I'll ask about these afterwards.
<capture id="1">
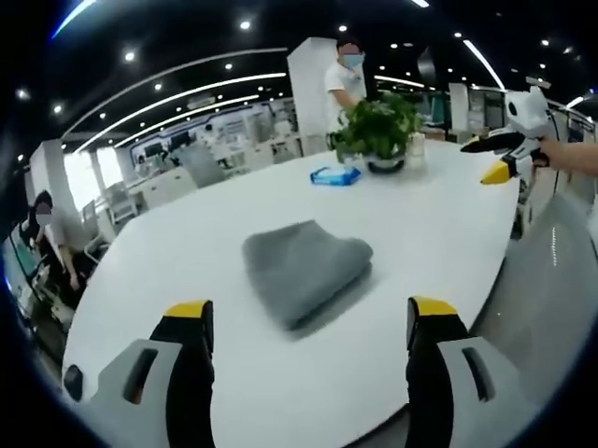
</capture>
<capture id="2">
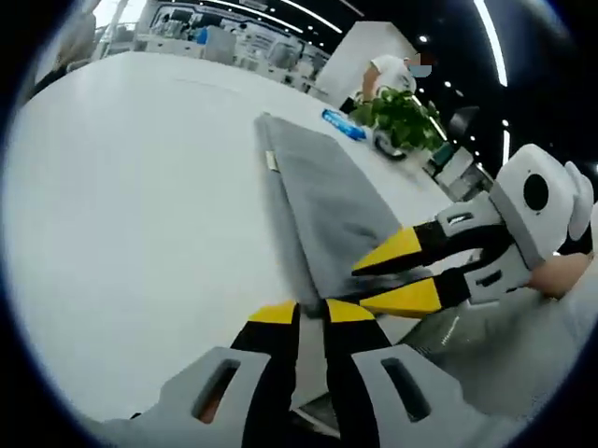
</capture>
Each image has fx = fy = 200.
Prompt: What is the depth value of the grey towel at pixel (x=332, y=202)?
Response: About 20.6 cm

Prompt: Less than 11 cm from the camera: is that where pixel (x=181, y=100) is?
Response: Nope

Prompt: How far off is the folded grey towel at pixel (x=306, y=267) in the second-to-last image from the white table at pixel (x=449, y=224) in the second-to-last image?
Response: About 34.0 cm

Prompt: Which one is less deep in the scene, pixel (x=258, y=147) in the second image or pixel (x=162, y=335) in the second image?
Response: Pixel (x=162, y=335) in the second image

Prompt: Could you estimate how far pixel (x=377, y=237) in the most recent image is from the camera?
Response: About 19.9 cm

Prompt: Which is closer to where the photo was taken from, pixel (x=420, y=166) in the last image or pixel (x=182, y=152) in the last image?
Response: Pixel (x=182, y=152) in the last image

